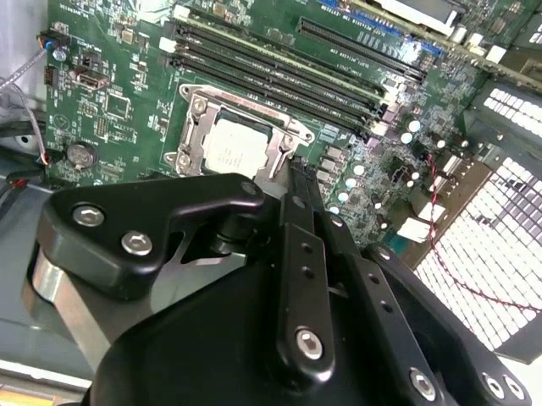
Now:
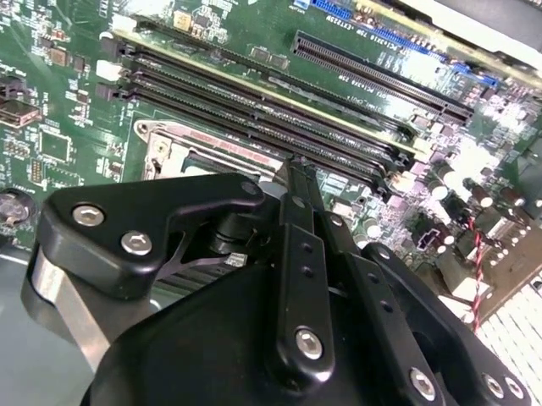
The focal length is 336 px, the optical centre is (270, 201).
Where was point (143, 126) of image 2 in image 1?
[186, 89]
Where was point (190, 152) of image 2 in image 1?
[221, 108]
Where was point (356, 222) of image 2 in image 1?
[346, 165]
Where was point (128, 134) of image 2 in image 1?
[174, 96]
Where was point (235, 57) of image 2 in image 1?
[256, 35]
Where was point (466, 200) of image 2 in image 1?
[426, 144]
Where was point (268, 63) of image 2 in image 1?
[280, 41]
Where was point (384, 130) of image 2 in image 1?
[364, 89]
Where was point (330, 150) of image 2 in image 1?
[325, 106]
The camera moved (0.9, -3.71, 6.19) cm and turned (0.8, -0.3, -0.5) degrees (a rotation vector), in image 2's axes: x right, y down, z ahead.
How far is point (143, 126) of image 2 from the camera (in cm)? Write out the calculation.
Match in image 1: (186, 89)
Lens distortion: small
Without the rotation = (186, 89) rotated by (-0.8, 0.3, 0.5) degrees = (189, 94)
Parallax in x = 189 - 143 = 46 px
Pixels from centre = 189 - 270 = -81 px
Depth = (focal length × move right - pixels from centre × move ahead) / parallax = (336 × 0.9 - (-81) × 6.19) / 46 = (302.4 - (-501.39)) / 46 = 803.79 / 46 = 17.5 cm
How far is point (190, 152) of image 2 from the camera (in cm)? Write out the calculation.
Match in image 1: (221, 108)
Lens distortion: small
Without the rotation = (221, 108) rotated by (-0.8, 0.3, 0.5) degrees = (224, 113)
Parallax in y = 113 - 152 = -39 px
Pixels from centre = 113 - 201 = -88 px
Depth = (focal length × move down - pixels from centre × move ahead) / parallax = (336 × (-3.71) - (-88) × 6.19) / (-39) = (-1246.56 - (-544.72)) / (-39) = -701.84 / (-39) = 18.0 cm
